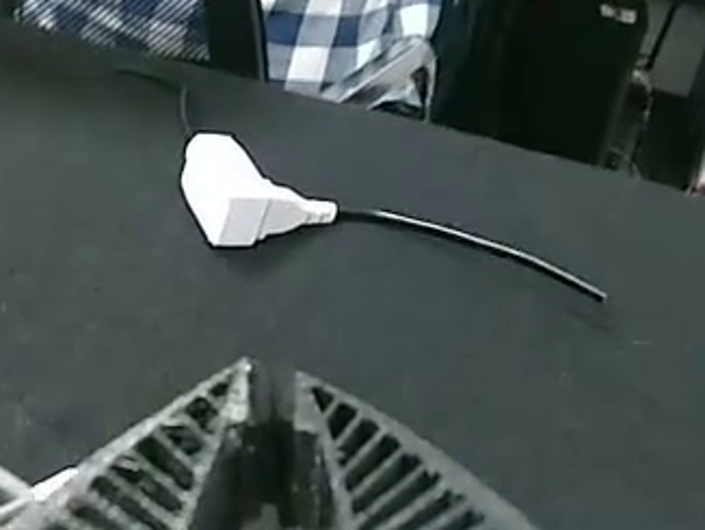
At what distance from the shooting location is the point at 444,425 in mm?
301

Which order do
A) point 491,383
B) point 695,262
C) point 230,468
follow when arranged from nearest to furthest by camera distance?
point 230,468 → point 491,383 → point 695,262

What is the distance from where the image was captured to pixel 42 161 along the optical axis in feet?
1.23

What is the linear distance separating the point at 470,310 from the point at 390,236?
0.147 ft

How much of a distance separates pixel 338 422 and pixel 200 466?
18mm

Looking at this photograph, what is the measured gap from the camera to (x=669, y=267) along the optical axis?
0.37 meters

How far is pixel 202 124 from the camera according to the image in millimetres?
408

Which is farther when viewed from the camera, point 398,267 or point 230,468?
point 398,267

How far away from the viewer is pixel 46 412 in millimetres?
288

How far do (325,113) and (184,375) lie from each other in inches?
6.34

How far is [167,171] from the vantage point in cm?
38.0

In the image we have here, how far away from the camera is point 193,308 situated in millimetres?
326

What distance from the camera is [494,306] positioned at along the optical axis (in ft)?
1.12

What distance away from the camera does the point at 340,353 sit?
318 millimetres

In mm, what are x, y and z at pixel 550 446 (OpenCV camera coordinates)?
(59, 54, 299)

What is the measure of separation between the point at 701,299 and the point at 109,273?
0.21 metres

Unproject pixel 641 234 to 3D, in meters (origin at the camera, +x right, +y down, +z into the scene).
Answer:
(0.111, -0.012, 0.382)

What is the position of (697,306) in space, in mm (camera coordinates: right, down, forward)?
(122, 14, 353)

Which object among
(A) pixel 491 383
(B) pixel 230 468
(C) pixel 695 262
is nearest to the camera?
(B) pixel 230 468

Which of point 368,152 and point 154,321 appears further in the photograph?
point 368,152

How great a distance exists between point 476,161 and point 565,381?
120 mm

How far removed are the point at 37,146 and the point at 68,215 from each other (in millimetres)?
44
